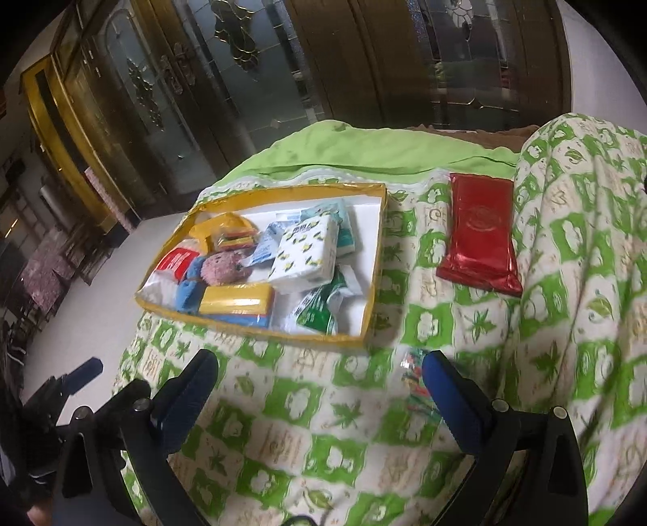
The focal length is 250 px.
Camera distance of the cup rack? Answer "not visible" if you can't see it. not visible
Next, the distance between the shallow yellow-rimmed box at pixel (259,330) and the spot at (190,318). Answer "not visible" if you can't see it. About 0.079 m apart.
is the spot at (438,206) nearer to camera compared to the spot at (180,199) Yep
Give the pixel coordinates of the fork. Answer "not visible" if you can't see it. not visible
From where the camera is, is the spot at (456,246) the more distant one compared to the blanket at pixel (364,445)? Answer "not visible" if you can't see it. Yep
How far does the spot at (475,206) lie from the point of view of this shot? The depth is 0.215 m.
